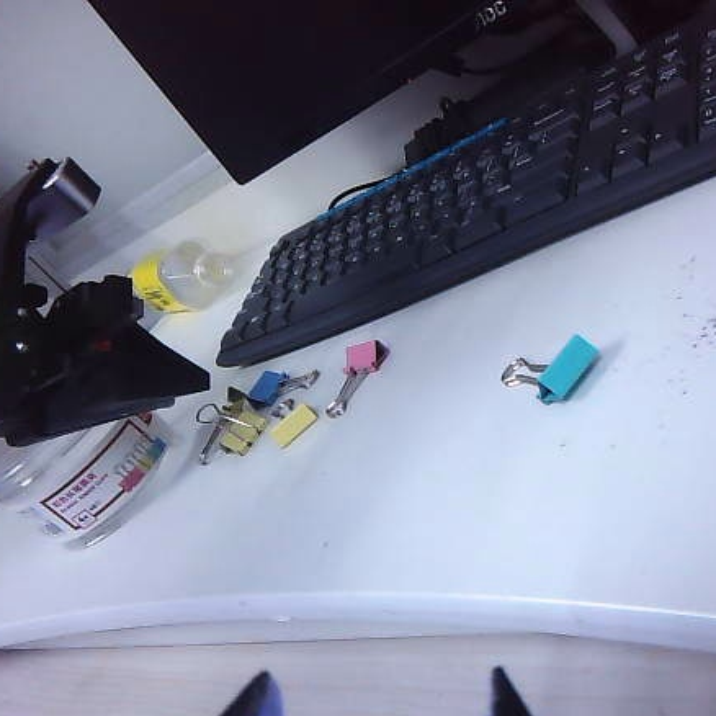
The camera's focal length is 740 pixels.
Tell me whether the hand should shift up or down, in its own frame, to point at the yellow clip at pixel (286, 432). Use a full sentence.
To aim directly at the yellow clip at pixel (286, 432), the end effector must shift, in its own frame, down.

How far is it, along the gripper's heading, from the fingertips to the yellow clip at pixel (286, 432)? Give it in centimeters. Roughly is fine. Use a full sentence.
The approach-axis offset between the TCP and the yellow clip at pixel (286, 432) is 27 cm.

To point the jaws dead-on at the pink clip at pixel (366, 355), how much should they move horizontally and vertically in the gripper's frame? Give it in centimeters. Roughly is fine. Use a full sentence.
To line the gripper up with the pink clip at pixel (366, 355) in its own frame, it should move 5 cm to the left and 12 cm down.

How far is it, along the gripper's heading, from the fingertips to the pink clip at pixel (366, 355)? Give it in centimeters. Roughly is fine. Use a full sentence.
The approach-axis offset between the TCP and the pink clip at pixel (366, 355) is 29 cm.

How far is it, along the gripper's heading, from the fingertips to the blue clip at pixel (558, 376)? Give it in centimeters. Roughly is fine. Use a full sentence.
The approach-axis offset between the TCP and the blue clip at pixel (558, 376) is 18 cm.

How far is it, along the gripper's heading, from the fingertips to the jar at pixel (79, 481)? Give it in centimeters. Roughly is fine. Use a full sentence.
The approach-axis offset between the TCP and the jar at pixel (79, 481) is 27 cm.

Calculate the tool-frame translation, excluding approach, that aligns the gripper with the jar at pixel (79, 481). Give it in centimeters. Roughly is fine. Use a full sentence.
In the gripper's frame, pointing the fingers straight at the jar at pixel (79, 481) calls for a shift of 22 cm to the left and 19 cm down.

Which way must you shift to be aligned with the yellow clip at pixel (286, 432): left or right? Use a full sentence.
With the gripper as reference, the yellow clip at pixel (286, 432) sits to the left.

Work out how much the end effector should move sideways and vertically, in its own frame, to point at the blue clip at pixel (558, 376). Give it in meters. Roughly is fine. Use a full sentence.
Aligning the claw with the blue clip at pixel (558, 376) in the end effector's frame takes 0.04 m to the right and 0.06 m down.

